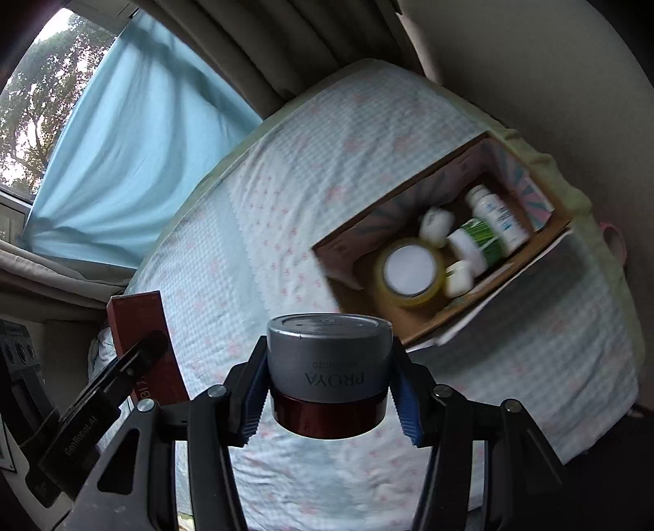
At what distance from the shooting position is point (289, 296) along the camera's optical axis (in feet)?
1.54

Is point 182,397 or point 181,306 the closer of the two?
point 182,397

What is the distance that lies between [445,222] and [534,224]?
0.483 ft

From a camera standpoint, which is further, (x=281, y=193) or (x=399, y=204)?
(x=281, y=193)

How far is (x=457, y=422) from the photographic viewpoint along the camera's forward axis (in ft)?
0.18

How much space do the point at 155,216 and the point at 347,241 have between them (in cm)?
106.2

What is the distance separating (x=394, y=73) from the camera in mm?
454

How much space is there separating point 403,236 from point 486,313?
6.88 inches

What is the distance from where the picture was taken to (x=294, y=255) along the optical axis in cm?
48.0

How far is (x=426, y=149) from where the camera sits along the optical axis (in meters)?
0.39

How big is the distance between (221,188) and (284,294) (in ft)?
1.32

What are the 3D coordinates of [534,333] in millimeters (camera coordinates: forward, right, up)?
(254, 287, -74)

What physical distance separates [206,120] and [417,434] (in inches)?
41.48

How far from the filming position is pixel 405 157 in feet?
1.33

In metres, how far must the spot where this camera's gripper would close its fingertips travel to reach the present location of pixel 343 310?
0.18

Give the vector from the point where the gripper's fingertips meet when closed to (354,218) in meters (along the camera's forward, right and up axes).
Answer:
(0.195, 0.035, 0.117)

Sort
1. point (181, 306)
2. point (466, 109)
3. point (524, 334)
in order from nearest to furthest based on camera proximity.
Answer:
point (524, 334), point (466, 109), point (181, 306)

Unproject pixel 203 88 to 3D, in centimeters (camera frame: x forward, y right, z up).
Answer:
(61.4, -44.1, 68.0)

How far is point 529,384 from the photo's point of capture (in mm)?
238

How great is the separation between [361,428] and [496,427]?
0.05 metres

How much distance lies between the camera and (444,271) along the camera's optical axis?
314 millimetres

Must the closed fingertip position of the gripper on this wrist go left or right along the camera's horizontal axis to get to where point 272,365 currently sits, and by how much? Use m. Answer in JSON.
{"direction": "left", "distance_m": 0.022}

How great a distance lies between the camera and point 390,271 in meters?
0.34

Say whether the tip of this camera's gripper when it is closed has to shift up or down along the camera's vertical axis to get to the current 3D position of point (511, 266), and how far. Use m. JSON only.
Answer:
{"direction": "up", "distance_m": 0.051}

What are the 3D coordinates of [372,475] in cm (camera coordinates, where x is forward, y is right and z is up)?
(31.2, 7.3, -31.8)

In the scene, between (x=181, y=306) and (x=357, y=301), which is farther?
(x=181, y=306)

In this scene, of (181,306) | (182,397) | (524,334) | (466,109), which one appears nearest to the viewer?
(182,397)
